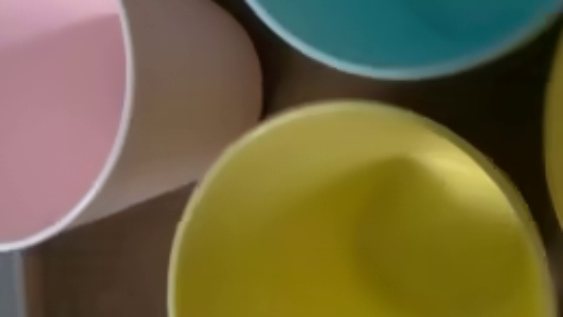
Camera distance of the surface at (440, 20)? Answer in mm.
199 millimeters
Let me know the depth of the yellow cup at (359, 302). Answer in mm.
201 millimeters
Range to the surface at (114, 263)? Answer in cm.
25.1 centimeters
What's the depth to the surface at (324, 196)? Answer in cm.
18.1 centimeters
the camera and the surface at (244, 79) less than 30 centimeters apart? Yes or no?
yes
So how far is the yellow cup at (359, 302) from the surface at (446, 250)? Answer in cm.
3.0 centimeters
